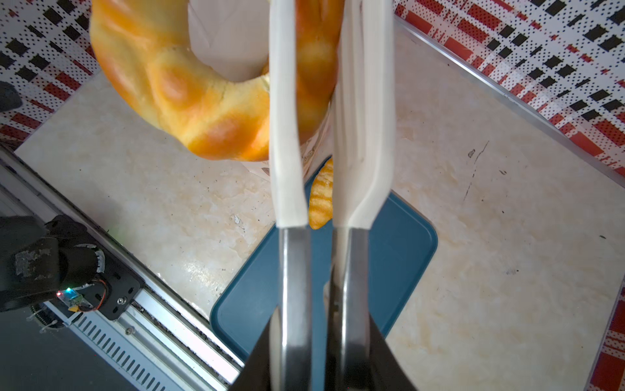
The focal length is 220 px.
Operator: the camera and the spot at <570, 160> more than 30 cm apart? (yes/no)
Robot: Yes
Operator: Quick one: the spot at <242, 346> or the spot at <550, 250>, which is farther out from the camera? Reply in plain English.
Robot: The spot at <550, 250>, I'd say.
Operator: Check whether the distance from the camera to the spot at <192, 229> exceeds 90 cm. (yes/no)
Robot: No
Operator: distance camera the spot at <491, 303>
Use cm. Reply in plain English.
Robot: It's 41.6 cm away.
